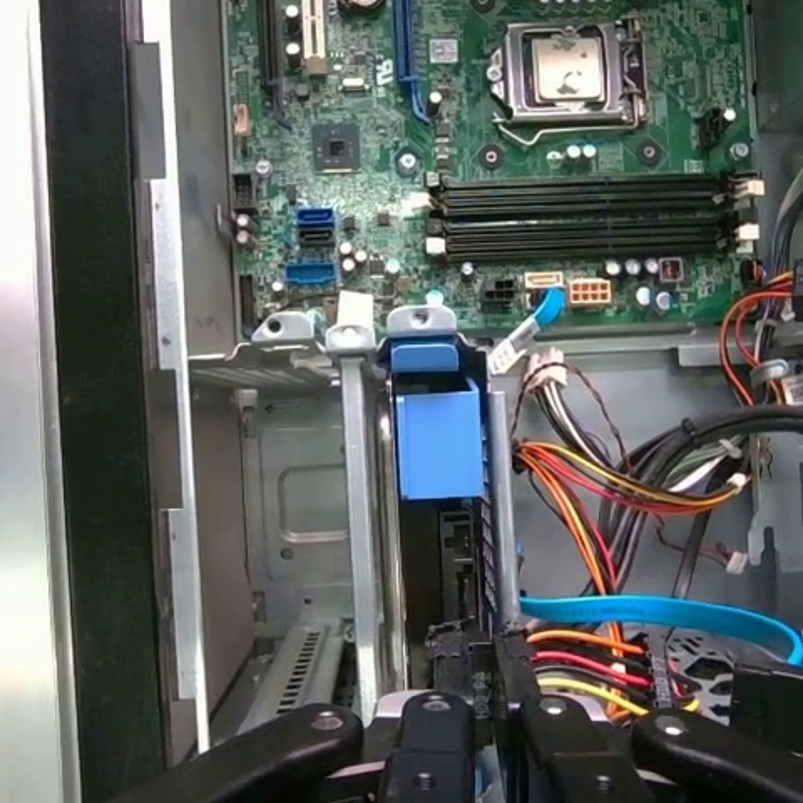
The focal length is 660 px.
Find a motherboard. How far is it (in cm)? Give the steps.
Position in the image: (470, 158)
Edges: (231, 165), (750, 165)
Apparent span = 750 - 231 = 519 px
True span: about 24.8 cm
Depth = focal length * true span / apparent span = 660 * 24.8 / 519 = 31.5 cm
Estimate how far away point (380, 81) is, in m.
0.311
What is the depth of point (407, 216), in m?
0.310
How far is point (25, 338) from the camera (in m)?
0.320
